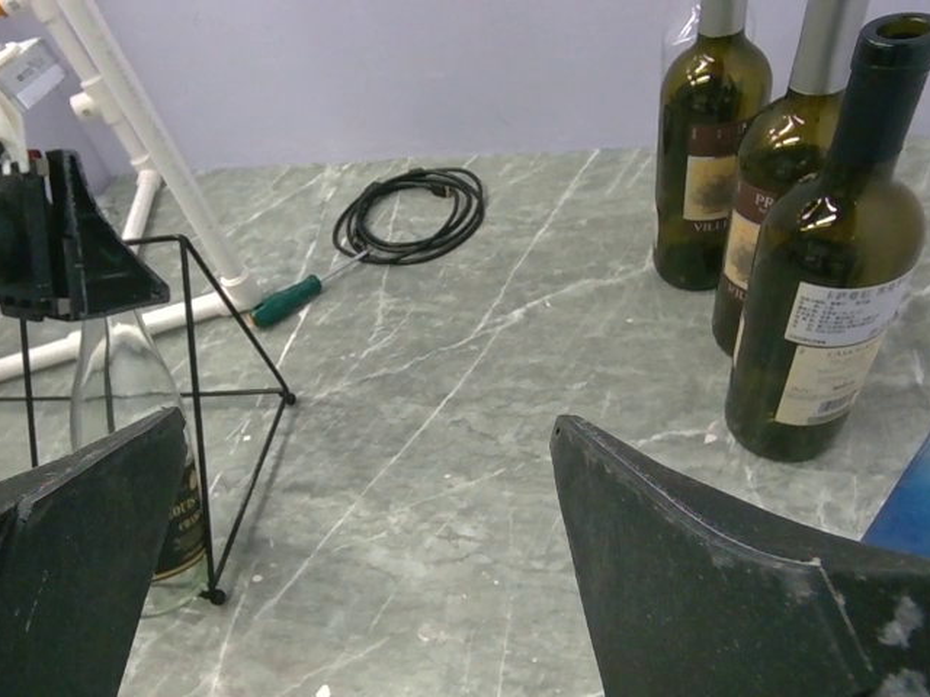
Ignoring sideways offset, the wine bottle @ (x=842, y=235) is ahead of the fingertips along the gripper's pointing direction by 16.3 centimeters.
Laterally, the wine bottle @ (x=842, y=235) lies away from the gripper tips by 23.2 centimeters to the right.
